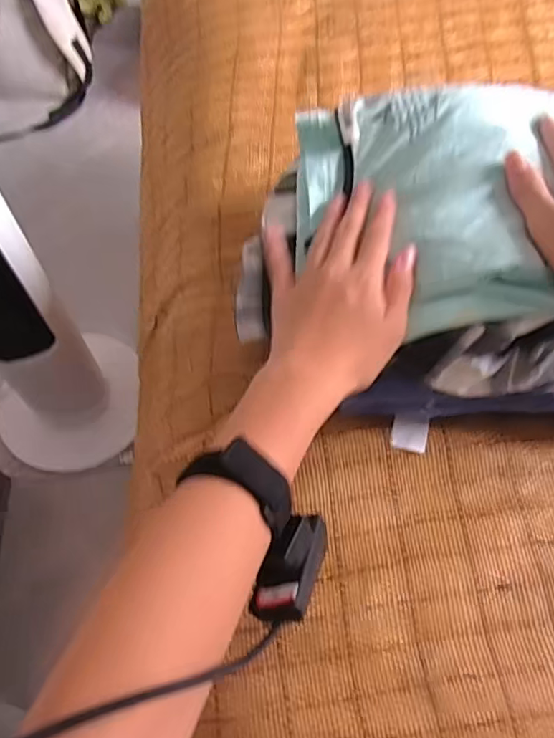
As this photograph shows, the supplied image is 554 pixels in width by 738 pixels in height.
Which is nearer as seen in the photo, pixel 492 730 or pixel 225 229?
pixel 492 730

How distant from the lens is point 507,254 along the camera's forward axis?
0.390m

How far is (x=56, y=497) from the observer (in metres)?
1.090

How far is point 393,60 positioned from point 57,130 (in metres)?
1.100

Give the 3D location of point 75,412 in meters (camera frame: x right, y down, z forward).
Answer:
(-0.367, 0.086, 1.021)

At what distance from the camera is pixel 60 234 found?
138.6 cm

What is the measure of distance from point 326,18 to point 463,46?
17.8cm

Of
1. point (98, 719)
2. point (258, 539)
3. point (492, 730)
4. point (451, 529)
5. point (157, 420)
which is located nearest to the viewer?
point (98, 719)

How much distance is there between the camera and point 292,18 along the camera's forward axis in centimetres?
77.2

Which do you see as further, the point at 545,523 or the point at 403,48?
the point at 403,48

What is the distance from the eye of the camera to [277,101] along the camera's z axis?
2.321ft

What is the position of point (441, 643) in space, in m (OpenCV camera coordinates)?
(0.129, 0.217, 0.413)

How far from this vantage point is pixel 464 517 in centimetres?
46.1

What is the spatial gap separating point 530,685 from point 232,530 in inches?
11.52

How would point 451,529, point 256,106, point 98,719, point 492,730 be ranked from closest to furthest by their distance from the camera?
point 98,719 < point 492,730 < point 451,529 < point 256,106

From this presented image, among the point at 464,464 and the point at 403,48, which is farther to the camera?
the point at 403,48

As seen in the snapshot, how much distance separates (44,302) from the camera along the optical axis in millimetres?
814

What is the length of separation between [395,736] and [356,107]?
48.4cm

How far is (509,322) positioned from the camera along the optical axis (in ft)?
1.299

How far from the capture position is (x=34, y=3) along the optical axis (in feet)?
4.614

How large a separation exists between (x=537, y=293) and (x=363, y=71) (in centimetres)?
46.0

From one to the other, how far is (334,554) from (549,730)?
0.202m

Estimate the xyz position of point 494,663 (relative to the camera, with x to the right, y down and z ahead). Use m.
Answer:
(0.168, 0.229, 0.403)
